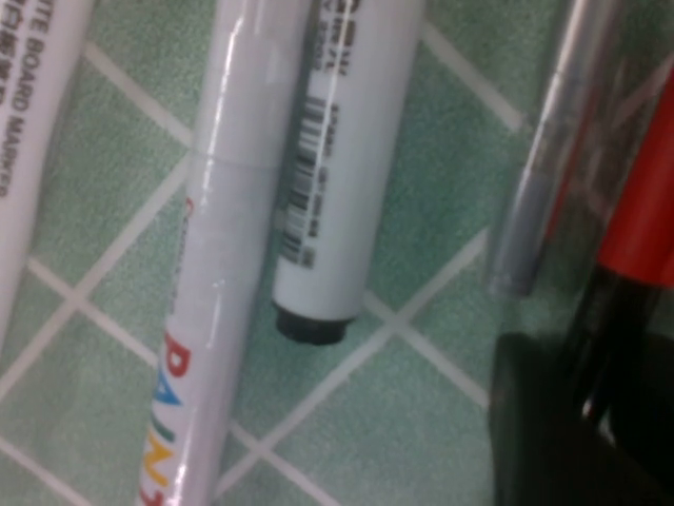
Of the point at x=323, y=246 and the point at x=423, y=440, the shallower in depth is the point at x=323, y=246.
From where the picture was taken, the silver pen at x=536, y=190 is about 10.5 centimeters away.
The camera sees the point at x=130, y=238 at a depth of 12.2 centimeters.
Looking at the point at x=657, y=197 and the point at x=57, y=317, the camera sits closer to the point at x=657, y=197.
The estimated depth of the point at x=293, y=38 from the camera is 9.8 centimeters.
